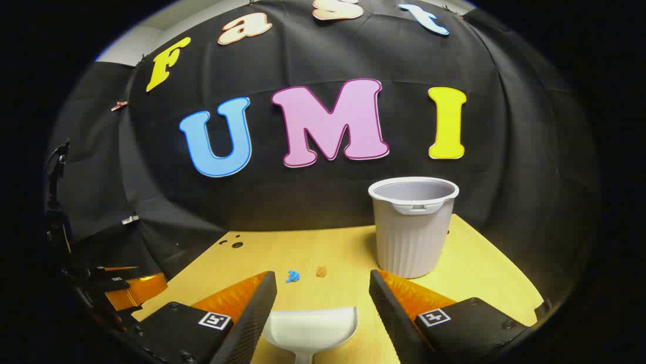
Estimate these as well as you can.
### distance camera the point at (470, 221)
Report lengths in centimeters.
About 72.2 cm.

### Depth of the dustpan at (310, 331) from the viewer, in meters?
It's about 0.271 m away.

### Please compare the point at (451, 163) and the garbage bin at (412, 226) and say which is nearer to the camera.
The garbage bin at (412, 226) is closer to the camera.

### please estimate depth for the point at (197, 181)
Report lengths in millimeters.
The point at (197, 181) sits about 672 mm away.

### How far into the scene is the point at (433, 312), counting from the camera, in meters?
Close to 0.060 m.

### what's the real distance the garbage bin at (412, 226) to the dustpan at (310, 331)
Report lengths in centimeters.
About 34.2 cm apart.

